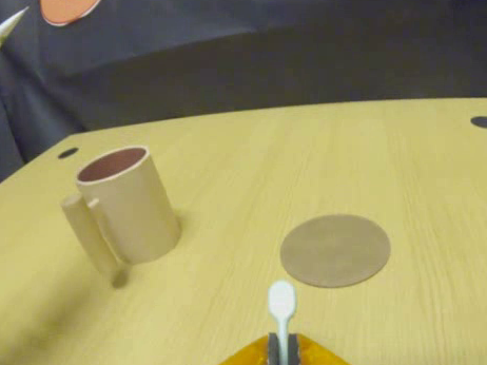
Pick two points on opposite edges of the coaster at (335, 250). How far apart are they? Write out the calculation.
Real span ≈ 9.5 cm
Opposite edges: (279, 251), (390, 251)
Span in pixels = 390 - 279 = 111 px
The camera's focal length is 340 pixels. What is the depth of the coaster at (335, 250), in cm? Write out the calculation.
Depth = focal length × real span / span in pixels = 340 × 9.5 / 111 = 29.1 cm
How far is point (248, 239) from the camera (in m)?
0.313
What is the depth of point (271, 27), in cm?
56.7
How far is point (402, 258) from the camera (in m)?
0.258
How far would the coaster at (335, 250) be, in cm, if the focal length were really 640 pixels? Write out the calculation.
Depth = focal length × real span / span in pixels = 640 × 9.5 / 111 = 54.8 cm
